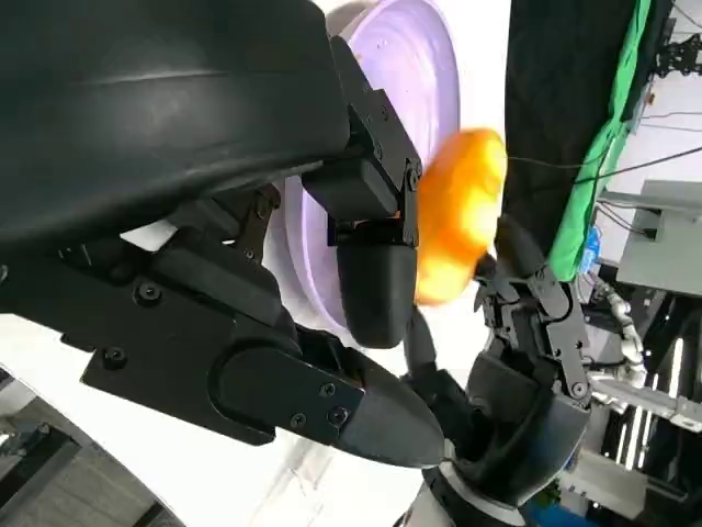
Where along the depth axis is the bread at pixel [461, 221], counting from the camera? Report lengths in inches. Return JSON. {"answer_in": 8.4}
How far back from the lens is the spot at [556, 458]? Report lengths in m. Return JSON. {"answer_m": 0.187}
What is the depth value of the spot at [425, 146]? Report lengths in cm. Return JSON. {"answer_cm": 32.7}
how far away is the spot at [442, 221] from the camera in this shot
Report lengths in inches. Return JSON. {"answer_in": 8.5}
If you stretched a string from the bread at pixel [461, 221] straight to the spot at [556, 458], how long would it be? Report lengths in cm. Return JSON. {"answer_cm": 11.5}
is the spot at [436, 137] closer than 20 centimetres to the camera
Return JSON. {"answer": false}
